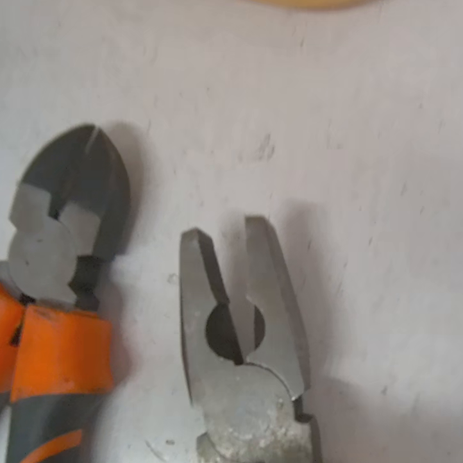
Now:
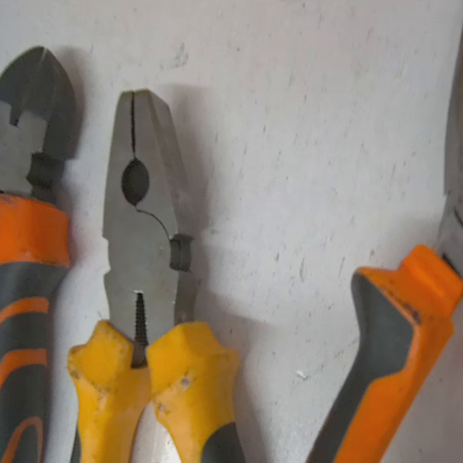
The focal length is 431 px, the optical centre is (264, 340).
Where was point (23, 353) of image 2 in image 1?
out of view
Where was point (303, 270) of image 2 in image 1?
[417, 410]
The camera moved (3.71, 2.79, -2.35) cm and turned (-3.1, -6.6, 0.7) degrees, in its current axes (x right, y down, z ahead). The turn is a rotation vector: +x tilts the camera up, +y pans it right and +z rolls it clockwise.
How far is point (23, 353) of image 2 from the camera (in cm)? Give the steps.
Match in image 1: out of view, so can't triangulate
Estimated depth ≈ 13.2 cm
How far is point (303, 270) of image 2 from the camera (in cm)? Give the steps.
Match in image 1: (417, 410)
Lens distortion: small, but non-square pixels can throw off triangulation
Estimated depth ≈ 12.2 cm
